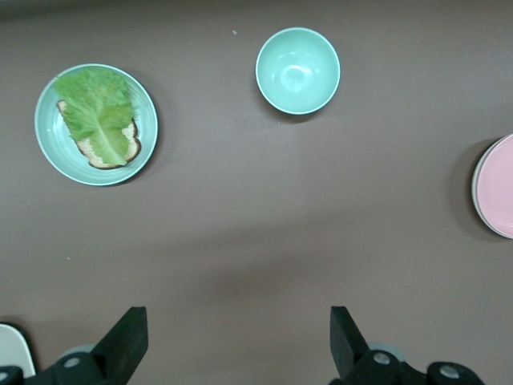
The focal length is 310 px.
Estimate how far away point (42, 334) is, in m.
0.565
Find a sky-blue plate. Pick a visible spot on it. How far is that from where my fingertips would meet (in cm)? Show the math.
Where the fingertips would meet: pixel (239, 313), depth ≈ 16.4 cm
Sky-blue plate: pixel (59, 148), depth ≈ 52.7 cm
Forward = object depth - fingertip depth = 52.7 - 16.4 = 36.3 cm
Right of the fingertips ≈ -33.1 cm
Down from the fingertips ≈ -14.3 cm
Straight-line distance = sqrt(forward^2 + right^2 + down^2) = sqrt(36.3^2 + (-33.1)^2 + (-14.3)^2) = 51.2 cm
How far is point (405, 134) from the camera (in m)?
0.559
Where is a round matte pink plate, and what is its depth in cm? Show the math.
Pixel: (492, 182)
Edges: (492, 145), (492, 228)
Apparent span = 228 - 145 = 83 px
Real span ≈ 15.1 cm
Distance from the camera = focal length * real span / apparent span = 310 * 15.1 / 83 = 56.4 cm
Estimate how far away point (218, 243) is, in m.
0.562
